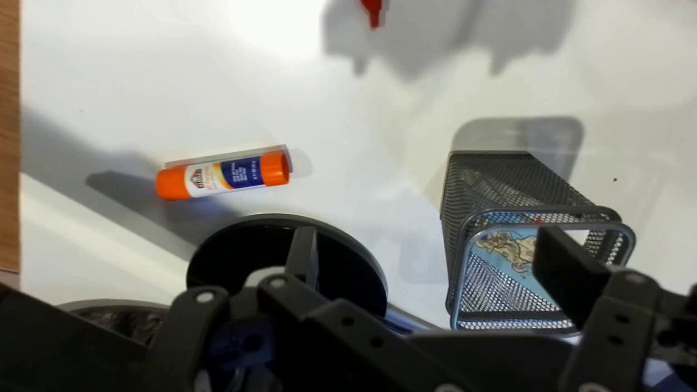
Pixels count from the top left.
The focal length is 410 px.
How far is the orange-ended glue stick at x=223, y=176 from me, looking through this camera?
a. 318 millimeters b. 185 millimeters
a
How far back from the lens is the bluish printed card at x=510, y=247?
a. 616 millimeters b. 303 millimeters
b
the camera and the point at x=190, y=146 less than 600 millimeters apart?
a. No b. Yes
b
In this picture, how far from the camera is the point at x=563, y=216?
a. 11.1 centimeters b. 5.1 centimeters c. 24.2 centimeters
c
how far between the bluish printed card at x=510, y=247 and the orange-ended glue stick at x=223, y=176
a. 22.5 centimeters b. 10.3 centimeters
a
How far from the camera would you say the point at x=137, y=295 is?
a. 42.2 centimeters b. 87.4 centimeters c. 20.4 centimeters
a
